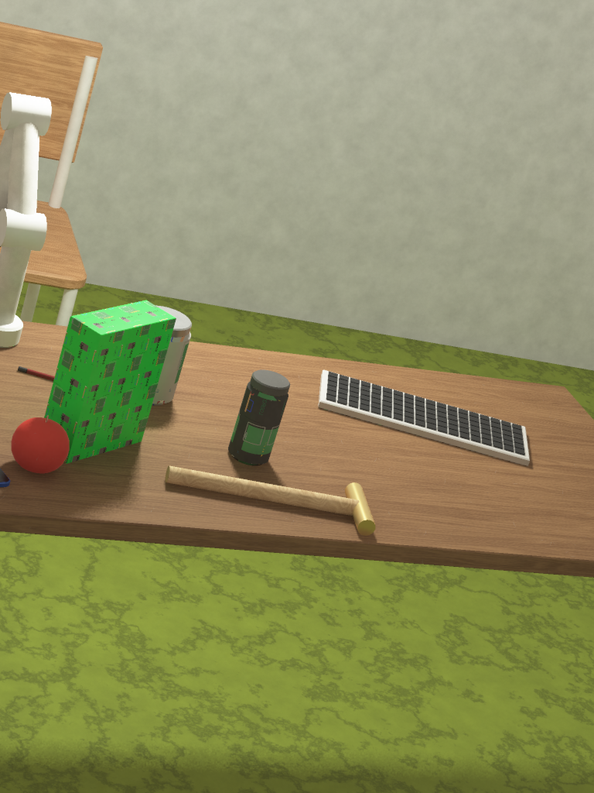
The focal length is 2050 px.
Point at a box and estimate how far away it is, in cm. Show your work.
Position in the image: (109, 376)
Opposite edges: (83, 457), (126, 305)
Apparent size = sqrt((126 - 83)^2 + (457 - 305)^2) = 158 px
True size: about 22.7 cm
Distance = focal length * true size / apparent size = 2050 * 22.7 / 158 = 294.5 cm
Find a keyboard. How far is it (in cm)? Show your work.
Position in the image: (423, 417)
Opposite edges: (320, 388), (527, 446)
Apparent size = sqrt((527 - 320)^2 + (446 - 388)^2) = 215 px
True size: about 35.6 cm
Distance = focal length * true size / apparent size = 2050 * 35.6 / 215 = 339.4 cm
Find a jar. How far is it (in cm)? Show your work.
Position in the image: (259, 417)
Opposite edges: (245, 464), (273, 372)
Apparent size = sqrt((273 - 245)^2 + (464 - 372)^2) = 96 px
True size: about 14.4 cm
Distance = focal length * true size / apparent size = 2050 * 14.4 / 96 = 307.5 cm
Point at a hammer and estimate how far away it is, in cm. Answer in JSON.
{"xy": [281, 494], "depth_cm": 297.3}
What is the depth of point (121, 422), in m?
2.974
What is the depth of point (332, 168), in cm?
550.6
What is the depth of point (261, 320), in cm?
561.4
